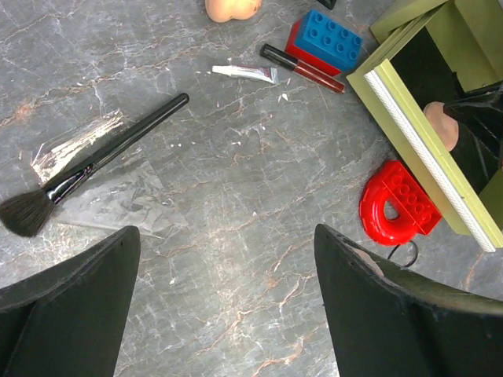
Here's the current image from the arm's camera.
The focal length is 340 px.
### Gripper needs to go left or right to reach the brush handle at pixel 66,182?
left

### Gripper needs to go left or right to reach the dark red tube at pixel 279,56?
right

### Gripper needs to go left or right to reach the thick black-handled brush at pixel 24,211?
left

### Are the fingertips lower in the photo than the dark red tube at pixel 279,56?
yes

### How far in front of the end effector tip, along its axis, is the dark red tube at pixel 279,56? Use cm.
24.2 cm

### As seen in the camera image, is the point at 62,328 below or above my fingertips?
below

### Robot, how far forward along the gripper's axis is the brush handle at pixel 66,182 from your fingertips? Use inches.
4.3 in

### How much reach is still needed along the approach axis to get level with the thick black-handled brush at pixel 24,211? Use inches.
3.2 in

